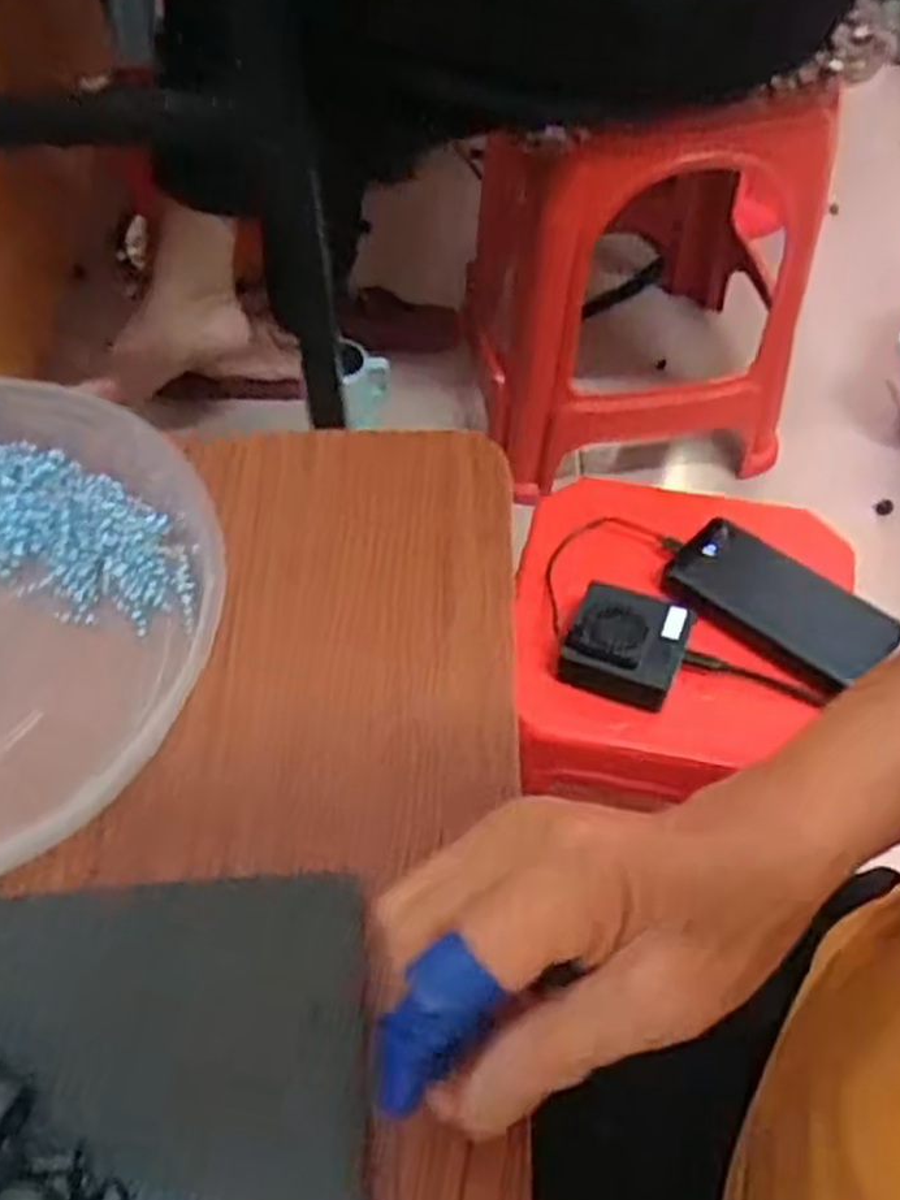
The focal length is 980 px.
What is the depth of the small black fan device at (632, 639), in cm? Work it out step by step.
Endpoints: (565, 626), (682, 663)
True size ≈ 8.4 cm
Size in the image = √((682 − 565)² + (663 − 626)²) = 123 px
Distance from the camera = focal length × true size ÷ size in the image = 980 × 8.4 ÷ 123 = 66.9 cm
